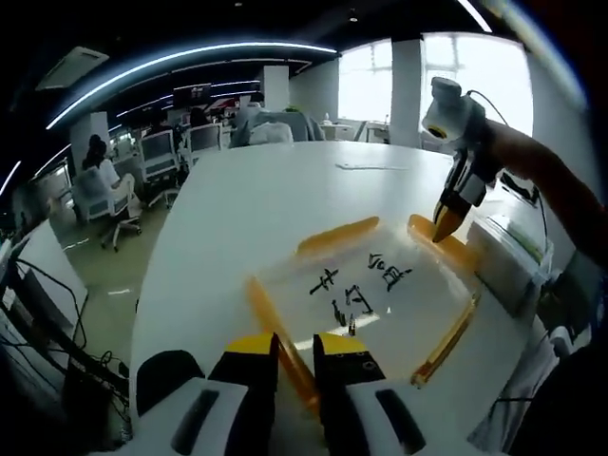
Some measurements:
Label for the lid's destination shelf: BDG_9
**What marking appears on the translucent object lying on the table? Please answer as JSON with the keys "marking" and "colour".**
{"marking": "handwritten characters", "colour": "black"}

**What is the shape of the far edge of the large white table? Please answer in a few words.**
Curved and rounded

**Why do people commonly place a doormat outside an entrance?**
A doormat allows people to wipe dirt and moisture from their shoes before entering.

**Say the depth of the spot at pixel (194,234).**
27.7 centimetres

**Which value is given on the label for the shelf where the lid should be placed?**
The label gives the value BDG_9.

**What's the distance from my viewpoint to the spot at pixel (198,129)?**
188.6 centimetres

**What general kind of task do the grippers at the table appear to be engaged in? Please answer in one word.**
Manipulation

